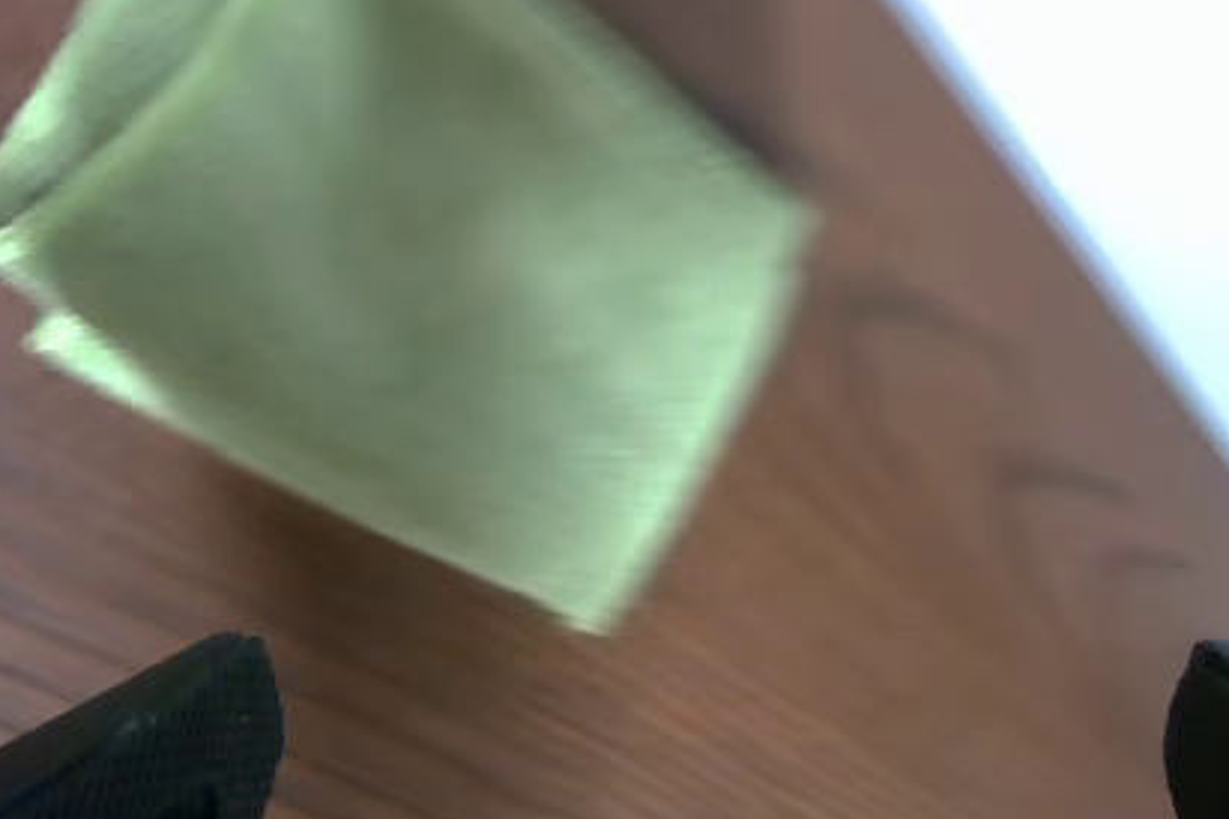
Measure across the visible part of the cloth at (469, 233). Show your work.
Actual size: about 16.4 cm
Endpoints: (77, 19), (749, 387)
Apparent size = sqrt((749 - 77)^2 + (387 - 19)^2) = 766 px
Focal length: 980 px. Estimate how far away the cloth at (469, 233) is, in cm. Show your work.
Distance from the camera = focal length * actual size / apparent size = 980 * 16.4 / 766 = 21.0 cm
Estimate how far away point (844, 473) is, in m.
0.321
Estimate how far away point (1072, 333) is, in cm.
40.4
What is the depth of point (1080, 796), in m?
0.426
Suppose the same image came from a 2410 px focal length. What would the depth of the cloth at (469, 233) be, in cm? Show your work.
Distance from the camera = focal length * actual size / apparent size = 2410 * 16.4 / 766 = 51.6 cm
